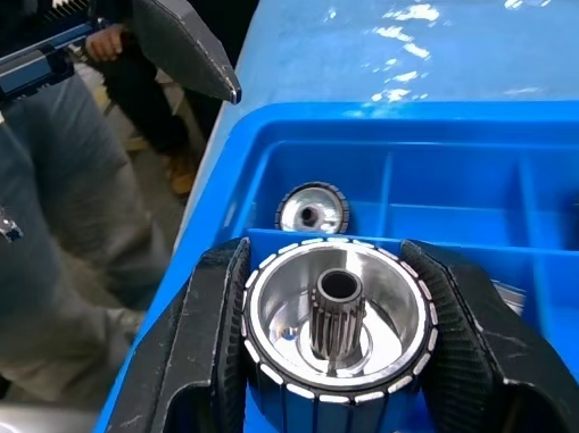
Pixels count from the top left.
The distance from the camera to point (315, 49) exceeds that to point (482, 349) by 28 cm.
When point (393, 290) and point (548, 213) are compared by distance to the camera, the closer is point (393, 290).
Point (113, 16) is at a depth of 16 cm.
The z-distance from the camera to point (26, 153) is 49 cm.
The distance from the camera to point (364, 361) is 8 cm.
